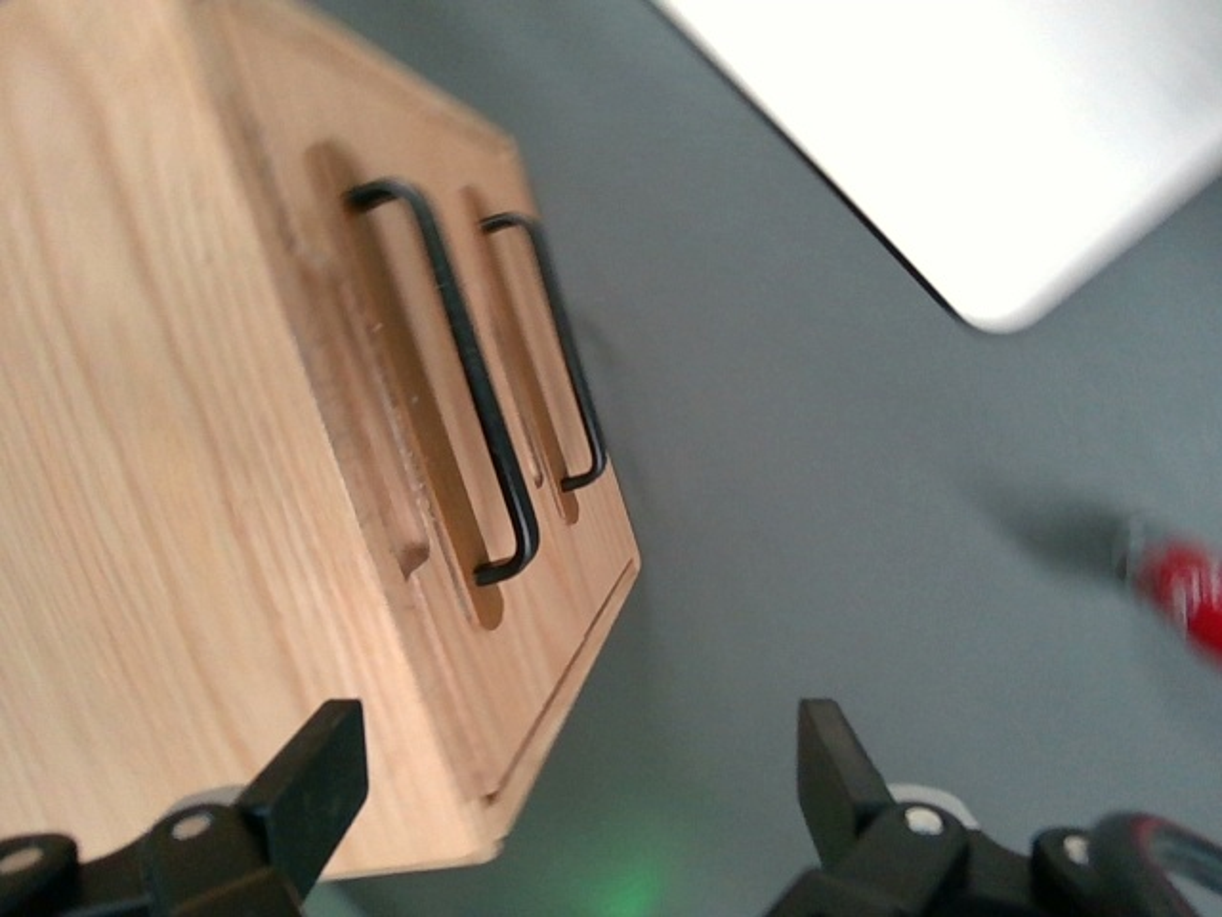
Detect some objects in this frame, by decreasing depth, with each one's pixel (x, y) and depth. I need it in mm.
silver laptop: [1007, 151]; 478 mm
red bottle: [1180, 577]; 459 mm
wooden cabinet: [293, 417]; 236 mm

